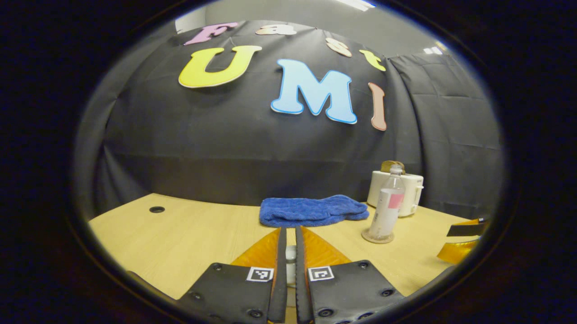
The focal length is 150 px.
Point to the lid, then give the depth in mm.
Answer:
(291, 253), 92 mm

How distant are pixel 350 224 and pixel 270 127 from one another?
1.458 feet

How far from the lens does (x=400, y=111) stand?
0.615 meters

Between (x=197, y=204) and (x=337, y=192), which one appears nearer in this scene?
(x=197, y=204)

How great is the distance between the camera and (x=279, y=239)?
0.361 ft

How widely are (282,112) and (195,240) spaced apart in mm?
504

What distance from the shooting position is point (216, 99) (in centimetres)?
42.2

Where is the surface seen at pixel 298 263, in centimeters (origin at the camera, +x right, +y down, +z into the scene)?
(0.6, 7.2, 7.3)

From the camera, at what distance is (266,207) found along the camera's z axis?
422mm

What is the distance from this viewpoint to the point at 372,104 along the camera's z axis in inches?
22.60

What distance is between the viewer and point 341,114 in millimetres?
535

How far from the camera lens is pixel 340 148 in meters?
0.546

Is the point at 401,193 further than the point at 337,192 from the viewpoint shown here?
No

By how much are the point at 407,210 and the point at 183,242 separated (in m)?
0.644

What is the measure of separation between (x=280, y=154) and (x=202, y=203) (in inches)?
13.70

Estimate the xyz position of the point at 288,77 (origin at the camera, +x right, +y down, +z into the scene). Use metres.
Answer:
(-0.004, -0.412, 0.485)

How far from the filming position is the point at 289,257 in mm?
86

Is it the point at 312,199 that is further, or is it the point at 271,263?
the point at 312,199
